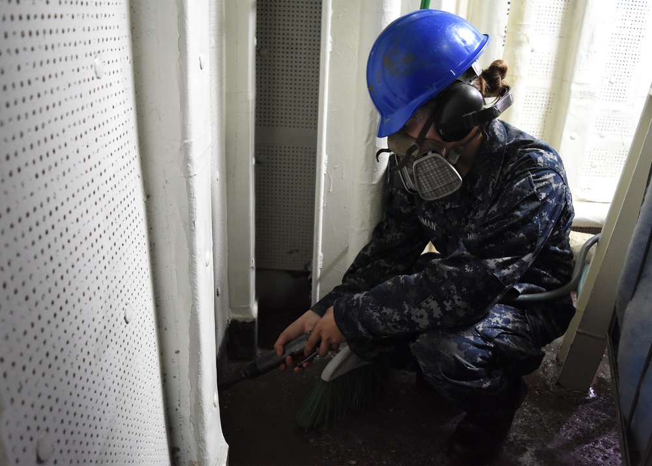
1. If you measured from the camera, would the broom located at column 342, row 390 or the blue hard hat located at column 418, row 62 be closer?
blue hard hat
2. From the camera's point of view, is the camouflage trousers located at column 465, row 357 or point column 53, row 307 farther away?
camouflage trousers located at column 465, row 357
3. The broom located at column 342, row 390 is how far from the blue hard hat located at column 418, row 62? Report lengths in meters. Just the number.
0.77
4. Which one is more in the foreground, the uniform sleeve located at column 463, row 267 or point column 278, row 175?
uniform sleeve located at column 463, row 267
